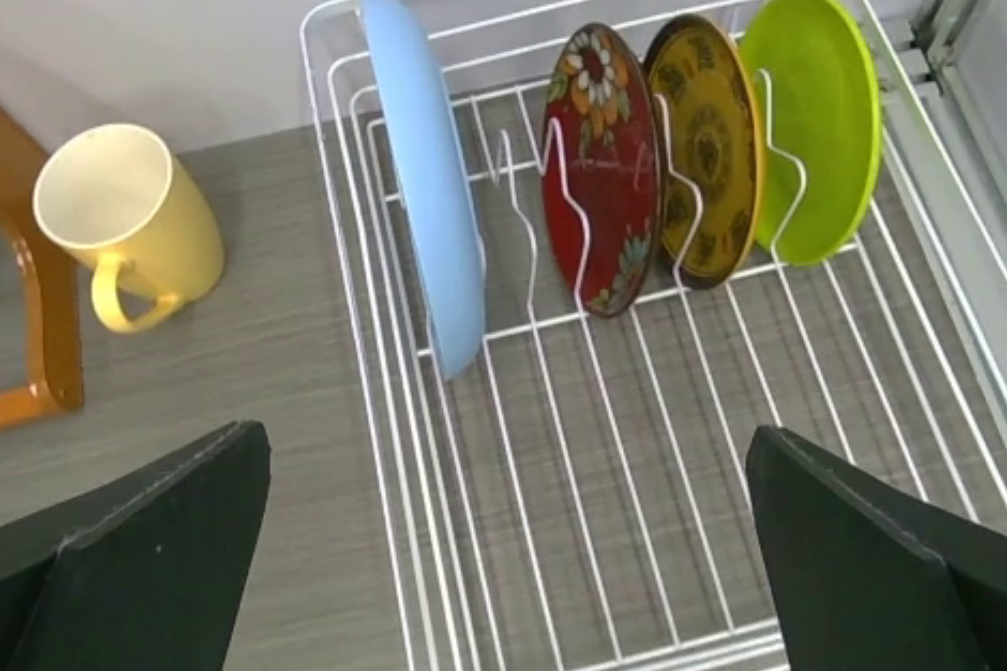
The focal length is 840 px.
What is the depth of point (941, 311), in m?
0.504
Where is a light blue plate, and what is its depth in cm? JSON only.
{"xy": [425, 179], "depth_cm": 35.1}
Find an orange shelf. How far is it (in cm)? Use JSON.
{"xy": [46, 329], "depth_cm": 50.5}
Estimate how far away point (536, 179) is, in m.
0.557
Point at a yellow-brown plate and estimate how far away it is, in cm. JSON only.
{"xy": [705, 146], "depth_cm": 47.4}
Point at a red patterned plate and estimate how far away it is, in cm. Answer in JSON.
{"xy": [600, 170], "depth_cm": 46.9}
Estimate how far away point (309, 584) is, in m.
0.473
